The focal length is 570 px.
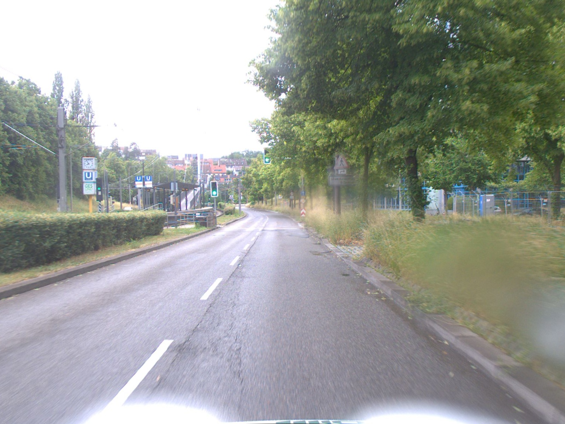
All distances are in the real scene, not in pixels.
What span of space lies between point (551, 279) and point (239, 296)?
19.9 feet

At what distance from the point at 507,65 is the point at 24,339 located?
10.1 meters

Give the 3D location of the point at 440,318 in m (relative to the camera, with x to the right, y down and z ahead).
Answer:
(2.06, 1.32, 7.40)

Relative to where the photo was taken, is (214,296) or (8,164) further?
(8,164)

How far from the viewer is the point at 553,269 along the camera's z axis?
17.7 feet

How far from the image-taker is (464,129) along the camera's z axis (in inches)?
573

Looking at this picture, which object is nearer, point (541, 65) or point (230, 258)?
point (541, 65)

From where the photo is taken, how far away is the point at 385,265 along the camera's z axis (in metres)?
12.8

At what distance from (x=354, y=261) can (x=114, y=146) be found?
21.7 m

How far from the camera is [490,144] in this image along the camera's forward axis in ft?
51.1

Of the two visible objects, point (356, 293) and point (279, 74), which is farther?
point (279, 74)

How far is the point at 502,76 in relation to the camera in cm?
1202

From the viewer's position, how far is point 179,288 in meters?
10.8

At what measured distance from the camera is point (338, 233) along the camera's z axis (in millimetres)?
25024

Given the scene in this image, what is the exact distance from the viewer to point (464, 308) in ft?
23.7

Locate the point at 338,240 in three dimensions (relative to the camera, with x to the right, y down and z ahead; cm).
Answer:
(238, 118, 2435)

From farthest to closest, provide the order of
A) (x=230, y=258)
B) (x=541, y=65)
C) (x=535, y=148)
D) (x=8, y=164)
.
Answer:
(x=8, y=164), (x=535, y=148), (x=230, y=258), (x=541, y=65)

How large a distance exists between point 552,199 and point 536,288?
30034 millimetres

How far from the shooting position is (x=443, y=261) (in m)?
8.12

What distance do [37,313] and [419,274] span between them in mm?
6200

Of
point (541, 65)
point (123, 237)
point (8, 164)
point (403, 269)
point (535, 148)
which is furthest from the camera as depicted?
point (8, 164)

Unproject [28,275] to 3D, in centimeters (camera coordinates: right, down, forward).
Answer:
(-510, 122, 1154)

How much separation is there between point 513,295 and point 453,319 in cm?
186
